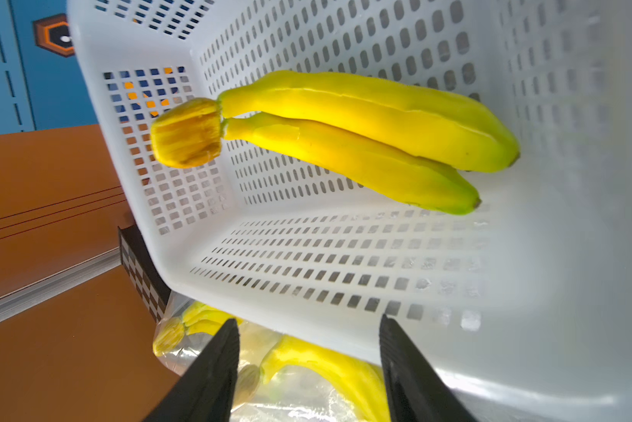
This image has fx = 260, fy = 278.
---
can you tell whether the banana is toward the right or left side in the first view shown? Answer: right
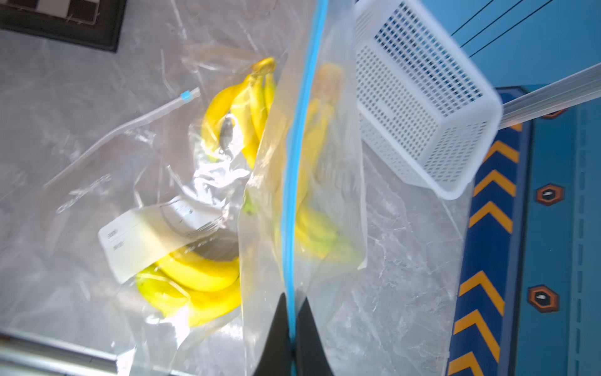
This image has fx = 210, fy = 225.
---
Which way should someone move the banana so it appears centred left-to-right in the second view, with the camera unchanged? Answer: right
